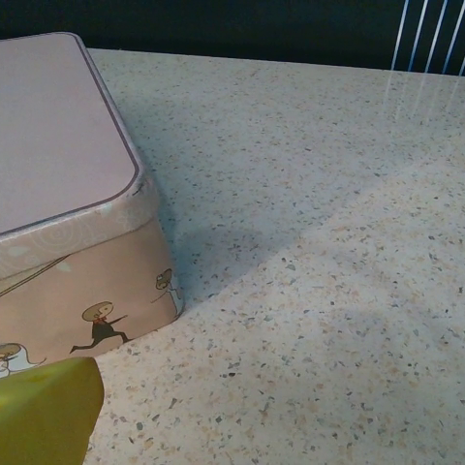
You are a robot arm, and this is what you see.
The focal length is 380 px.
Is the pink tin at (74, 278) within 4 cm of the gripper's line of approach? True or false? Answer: false
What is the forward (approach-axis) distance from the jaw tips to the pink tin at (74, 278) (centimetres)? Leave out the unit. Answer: 4.9
